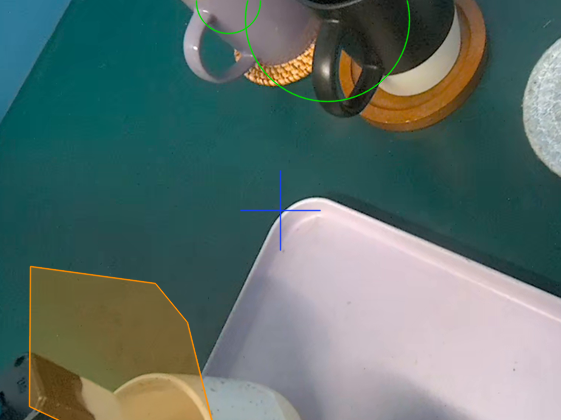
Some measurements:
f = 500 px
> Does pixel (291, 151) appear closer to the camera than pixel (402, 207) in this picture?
no
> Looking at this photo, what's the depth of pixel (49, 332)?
about 0.464 m
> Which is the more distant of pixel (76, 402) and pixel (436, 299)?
pixel (436, 299)
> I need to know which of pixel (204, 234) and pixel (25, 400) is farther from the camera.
pixel (204, 234)
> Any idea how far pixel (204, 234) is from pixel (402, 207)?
about 0.163 m
